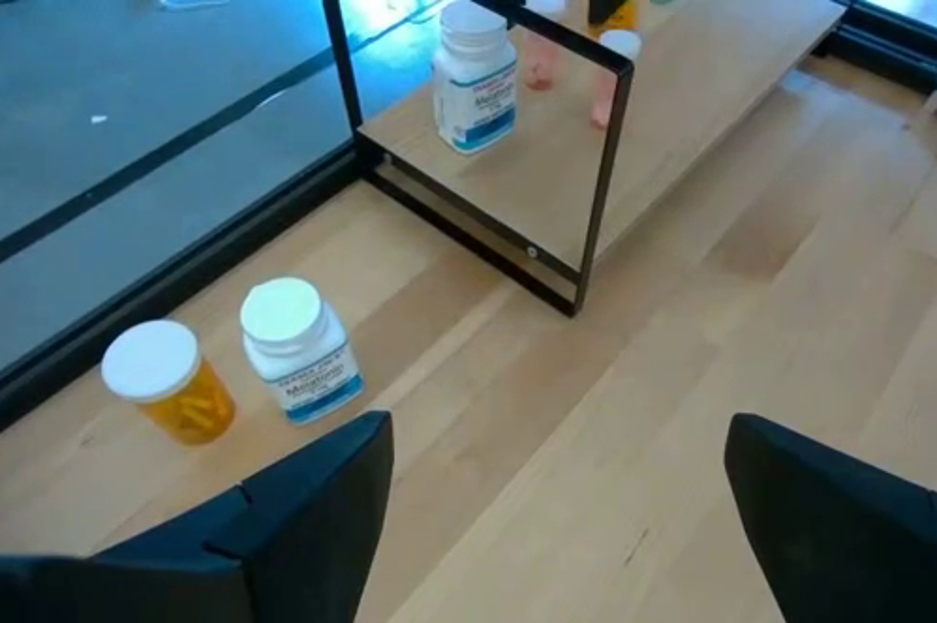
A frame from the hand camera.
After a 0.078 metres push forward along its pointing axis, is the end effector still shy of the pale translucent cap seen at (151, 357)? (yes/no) Yes
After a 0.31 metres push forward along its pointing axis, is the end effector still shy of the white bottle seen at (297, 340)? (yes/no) No
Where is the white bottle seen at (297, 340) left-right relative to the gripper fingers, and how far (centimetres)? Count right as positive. -11.1
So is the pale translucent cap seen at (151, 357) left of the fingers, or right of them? left
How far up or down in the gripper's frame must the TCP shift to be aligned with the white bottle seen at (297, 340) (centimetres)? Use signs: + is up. -4.4
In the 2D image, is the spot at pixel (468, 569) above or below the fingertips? Below
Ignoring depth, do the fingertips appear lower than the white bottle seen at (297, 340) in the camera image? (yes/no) Yes
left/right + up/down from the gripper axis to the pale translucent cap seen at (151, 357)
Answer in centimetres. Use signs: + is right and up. (-18.6, -5.3)
